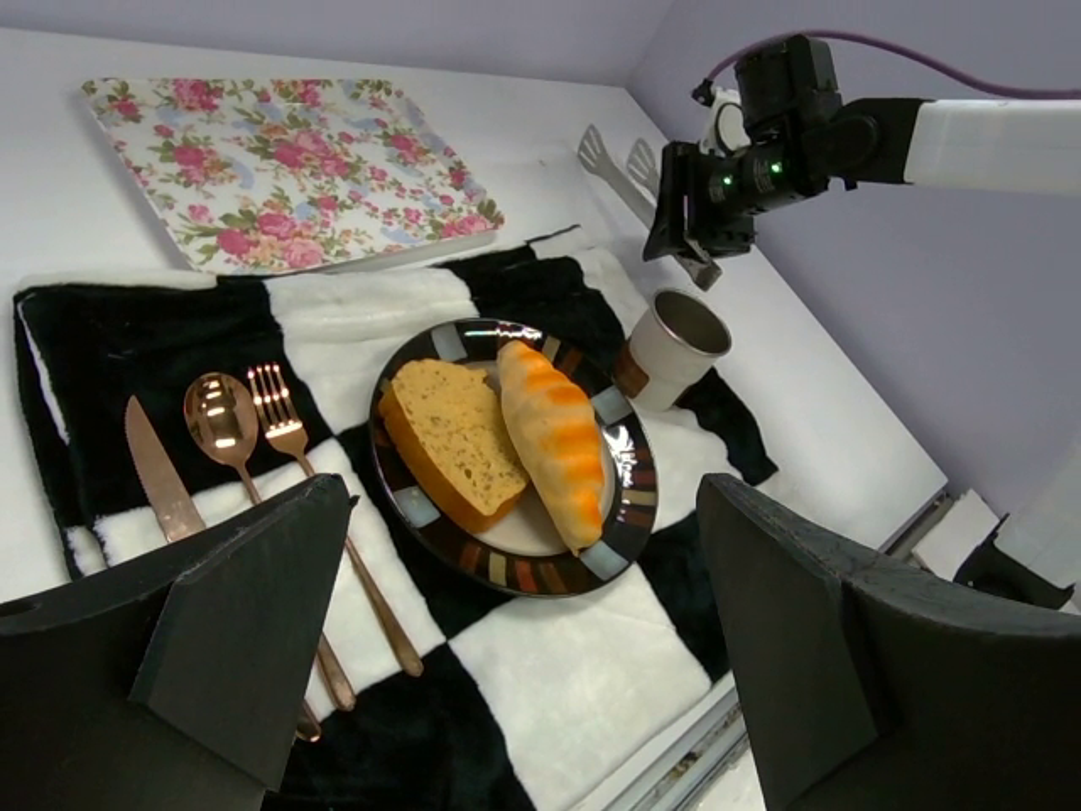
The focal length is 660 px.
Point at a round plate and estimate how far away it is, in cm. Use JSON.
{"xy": [625, 507], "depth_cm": 49.0}
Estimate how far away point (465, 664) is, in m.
0.39
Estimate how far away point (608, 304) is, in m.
0.63
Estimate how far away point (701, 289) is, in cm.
69.8
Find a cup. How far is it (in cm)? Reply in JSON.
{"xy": [676, 347], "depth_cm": 52.4}
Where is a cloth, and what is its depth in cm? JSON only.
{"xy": [558, 659], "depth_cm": 41.2}
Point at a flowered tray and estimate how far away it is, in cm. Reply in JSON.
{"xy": [279, 169], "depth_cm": 54.8}
